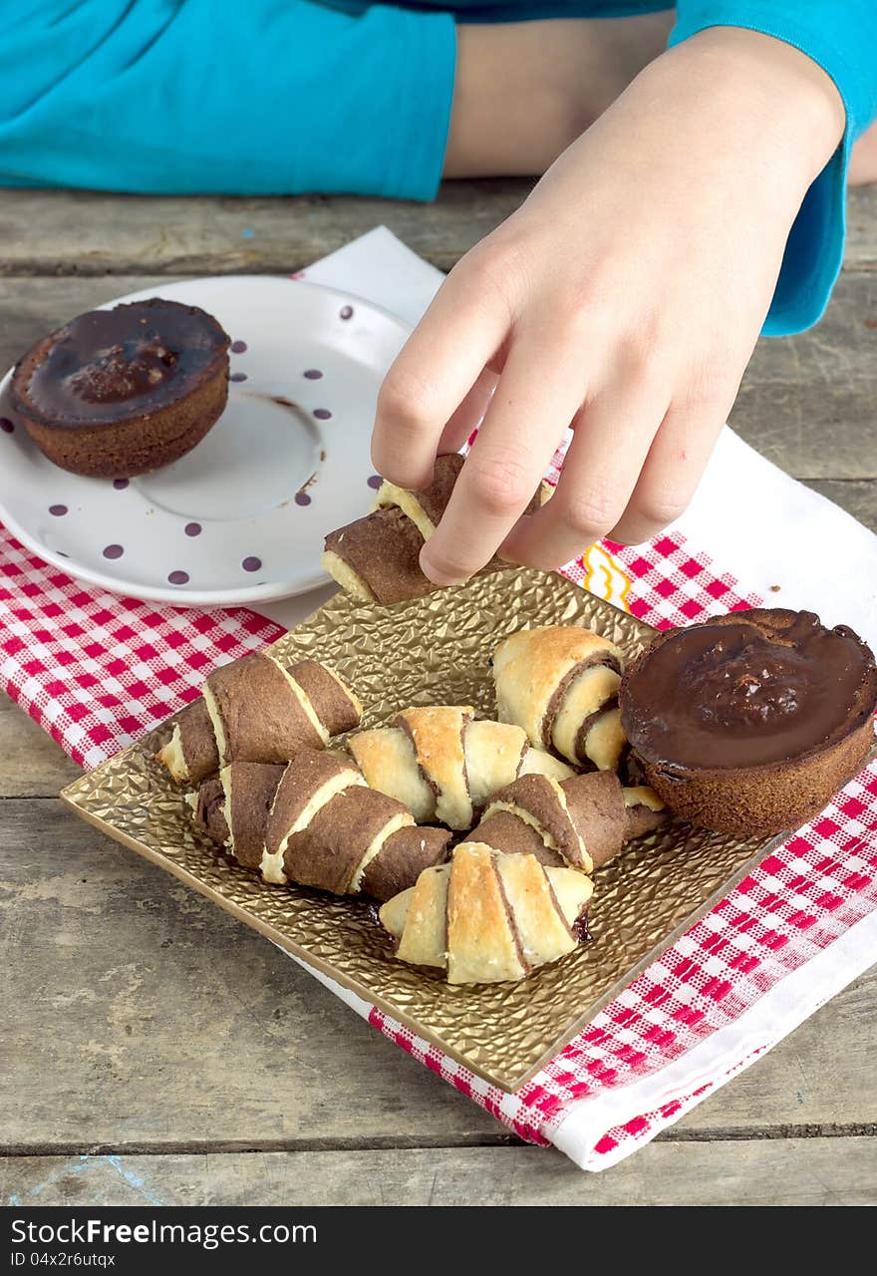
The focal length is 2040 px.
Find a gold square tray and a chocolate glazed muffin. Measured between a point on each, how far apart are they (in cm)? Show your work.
Gold square tray: at (347, 926), depth ≈ 52.7 cm
Chocolate glazed muffin: at (124, 387), depth ≈ 65.8 cm
Gap in the image plane ≈ 17.4 cm
Depth gap = 65.8 - 52.7 = 13.1 cm
Straight-line distance = √(gap in the image plane² + depth gap²) = √(17.4² + 13.1²) = 21.8 cm
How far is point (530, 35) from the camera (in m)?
0.793
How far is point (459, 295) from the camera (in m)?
0.517
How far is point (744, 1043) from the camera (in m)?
0.520
